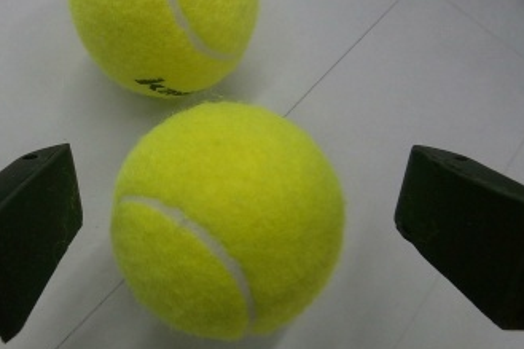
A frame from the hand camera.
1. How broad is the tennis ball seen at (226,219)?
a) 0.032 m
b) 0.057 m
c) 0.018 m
b) 0.057 m
